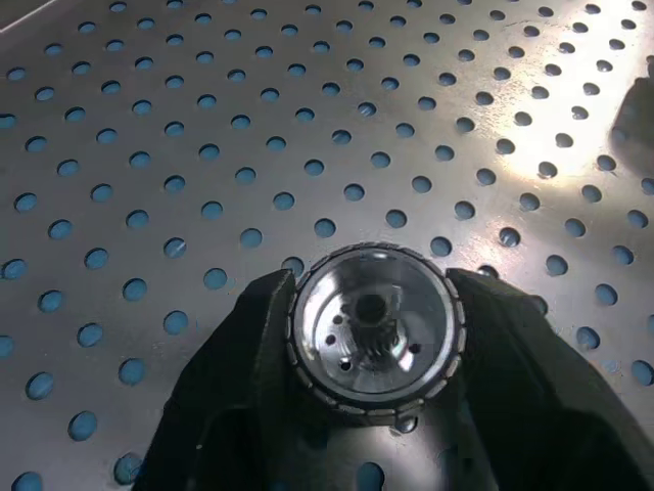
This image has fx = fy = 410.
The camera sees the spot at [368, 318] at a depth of 9 centimeters.
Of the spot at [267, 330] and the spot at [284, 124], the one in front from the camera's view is the spot at [267, 330].
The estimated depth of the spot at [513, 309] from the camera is 8 centimeters.
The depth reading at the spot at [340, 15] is 16 centimeters.
